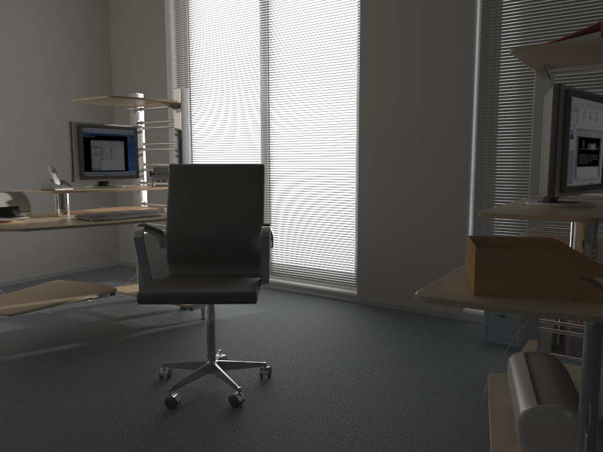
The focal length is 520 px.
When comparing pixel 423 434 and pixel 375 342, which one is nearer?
pixel 423 434

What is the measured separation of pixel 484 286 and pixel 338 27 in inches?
127

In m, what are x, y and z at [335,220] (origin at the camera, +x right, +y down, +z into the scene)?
(0.26, -0.04, 4.06)

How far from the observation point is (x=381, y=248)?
3.80 metres

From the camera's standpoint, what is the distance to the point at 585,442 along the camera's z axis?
1209 mm

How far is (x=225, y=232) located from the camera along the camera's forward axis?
257cm

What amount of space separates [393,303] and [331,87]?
170 cm

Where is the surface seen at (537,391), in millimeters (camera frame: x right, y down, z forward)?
(647, 453, 1434)

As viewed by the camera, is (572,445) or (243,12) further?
(243,12)

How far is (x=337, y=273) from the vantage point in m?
4.10

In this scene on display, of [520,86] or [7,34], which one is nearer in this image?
[520,86]

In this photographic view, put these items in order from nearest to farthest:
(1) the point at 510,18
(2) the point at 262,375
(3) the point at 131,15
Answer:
(2) the point at 262,375 → (1) the point at 510,18 → (3) the point at 131,15

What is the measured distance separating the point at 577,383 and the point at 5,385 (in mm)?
2481

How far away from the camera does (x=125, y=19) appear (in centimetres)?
507

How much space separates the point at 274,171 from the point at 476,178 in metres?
1.64

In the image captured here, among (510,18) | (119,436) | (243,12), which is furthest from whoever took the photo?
(243,12)

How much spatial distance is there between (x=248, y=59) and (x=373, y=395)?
3.18 m

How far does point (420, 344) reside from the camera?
3.05 m

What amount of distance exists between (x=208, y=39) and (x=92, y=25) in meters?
1.24

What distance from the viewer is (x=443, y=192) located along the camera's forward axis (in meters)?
3.50

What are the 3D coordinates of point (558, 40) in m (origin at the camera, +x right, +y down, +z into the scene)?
(0.99, -0.71, 2.01)

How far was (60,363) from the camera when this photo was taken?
2.76 meters

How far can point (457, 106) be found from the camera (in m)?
3.39
